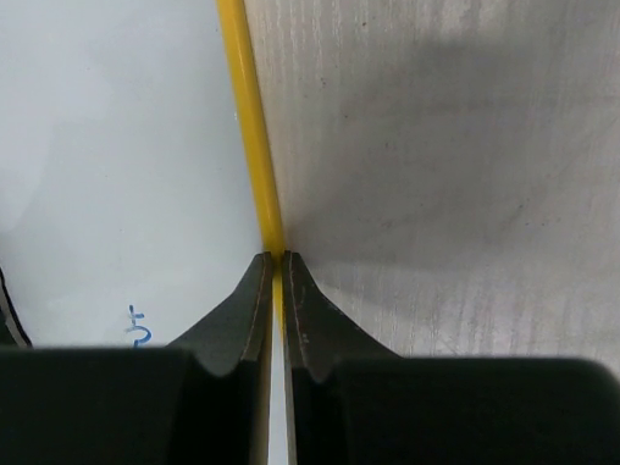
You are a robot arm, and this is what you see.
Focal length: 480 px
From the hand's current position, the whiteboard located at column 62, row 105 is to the left.
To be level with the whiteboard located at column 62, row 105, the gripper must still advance 2.3 inches.
